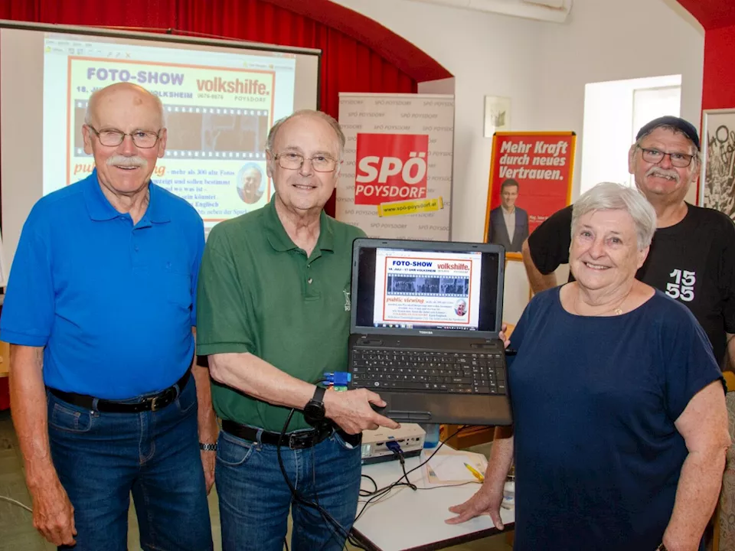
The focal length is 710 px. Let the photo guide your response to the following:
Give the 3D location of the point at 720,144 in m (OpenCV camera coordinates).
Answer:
(2.23, -0.83, 4.45)

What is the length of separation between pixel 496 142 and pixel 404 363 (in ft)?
15.0

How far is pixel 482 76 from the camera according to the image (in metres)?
6.21

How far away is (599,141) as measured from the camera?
6.08m

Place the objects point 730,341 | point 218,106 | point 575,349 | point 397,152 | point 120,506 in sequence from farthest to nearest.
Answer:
1. point 397,152
2. point 218,106
3. point 730,341
4. point 120,506
5. point 575,349

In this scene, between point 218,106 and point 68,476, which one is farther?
point 218,106

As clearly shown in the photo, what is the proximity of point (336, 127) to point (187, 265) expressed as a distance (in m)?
0.52

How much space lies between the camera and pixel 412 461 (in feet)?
7.98

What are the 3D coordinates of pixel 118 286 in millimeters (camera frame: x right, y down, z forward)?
(-595, 27, 1709)

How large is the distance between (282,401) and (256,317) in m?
0.20

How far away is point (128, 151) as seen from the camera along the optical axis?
5.71 feet

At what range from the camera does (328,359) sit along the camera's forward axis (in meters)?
1.63

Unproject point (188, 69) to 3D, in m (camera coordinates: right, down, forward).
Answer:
(-1.15, -1.33, 4.61)

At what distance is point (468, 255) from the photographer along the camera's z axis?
178 cm

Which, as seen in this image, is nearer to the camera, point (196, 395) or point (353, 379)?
point (353, 379)

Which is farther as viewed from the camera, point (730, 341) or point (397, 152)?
point (397, 152)

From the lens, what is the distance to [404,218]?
5777mm

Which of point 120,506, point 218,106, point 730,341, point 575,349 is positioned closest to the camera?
point 575,349

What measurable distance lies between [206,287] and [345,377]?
1.20 feet

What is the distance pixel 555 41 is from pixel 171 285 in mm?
5475

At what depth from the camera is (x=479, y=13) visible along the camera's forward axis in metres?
6.13

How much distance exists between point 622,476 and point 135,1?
4.88 metres

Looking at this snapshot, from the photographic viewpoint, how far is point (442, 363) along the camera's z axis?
167 cm
